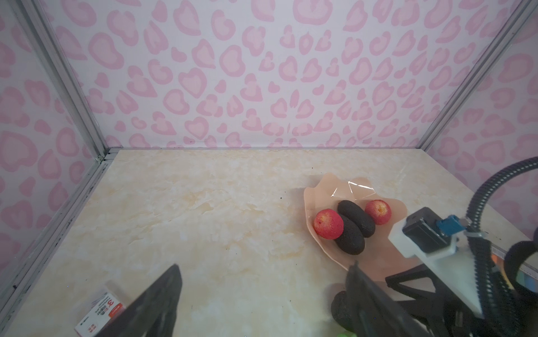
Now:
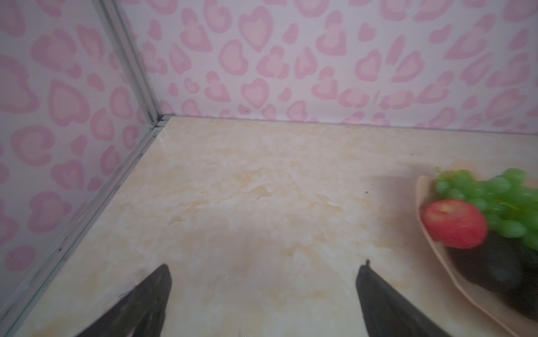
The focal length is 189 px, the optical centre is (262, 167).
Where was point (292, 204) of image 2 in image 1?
[228, 214]
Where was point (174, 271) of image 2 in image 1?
[137, 277]
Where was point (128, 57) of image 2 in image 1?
[74, 101]
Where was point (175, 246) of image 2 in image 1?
[135, 259]
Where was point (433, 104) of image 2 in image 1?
[325, 132]
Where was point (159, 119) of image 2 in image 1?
[106, 152]
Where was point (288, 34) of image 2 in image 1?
[219, 86]
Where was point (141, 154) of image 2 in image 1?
[91, 188]
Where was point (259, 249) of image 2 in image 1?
[204, 249]
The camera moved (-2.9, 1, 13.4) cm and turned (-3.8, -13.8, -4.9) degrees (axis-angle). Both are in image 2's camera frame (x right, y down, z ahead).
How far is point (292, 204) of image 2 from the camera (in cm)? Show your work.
In image 1: (228, 214)
Lens distortion: small
Without the rotation = (228, 214) rotated by (3.8, 13.8, 4.9) degrees = (271, 199)
Parallax in x = 271 − 292 = -21 px
Pixels from centre = 271 − 262 = 9 px
Depth = (focal length × move right − pixels from centre × move ahead) / parallax = (189 × (-2.9) − 9 × 13.4) / (-21) = (-548.1 − 120.6) / (-21) = -668.7 / (-21) = 31.8 cm
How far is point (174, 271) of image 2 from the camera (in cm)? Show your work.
In image 1: (137, 277)
Lens distortion: small, but non-square pixels can throw off triangulation
Estimated depth ≈ 25.7 cm
